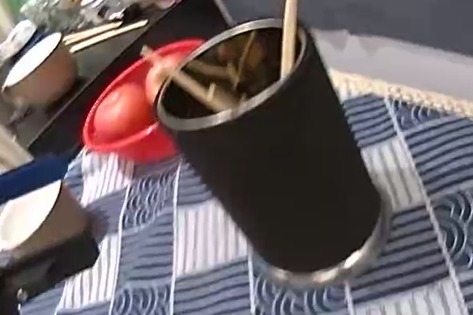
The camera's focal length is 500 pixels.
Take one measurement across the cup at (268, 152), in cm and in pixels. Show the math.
True size ≈ 19.2 cm
Opposite edges: (217, 36), (326, 284)
Apparent size = √((326 − 217)² + (284 − 36)²) = 271 px
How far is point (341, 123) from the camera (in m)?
0.302
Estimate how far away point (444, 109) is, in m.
0.424
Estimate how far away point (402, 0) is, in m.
0.442
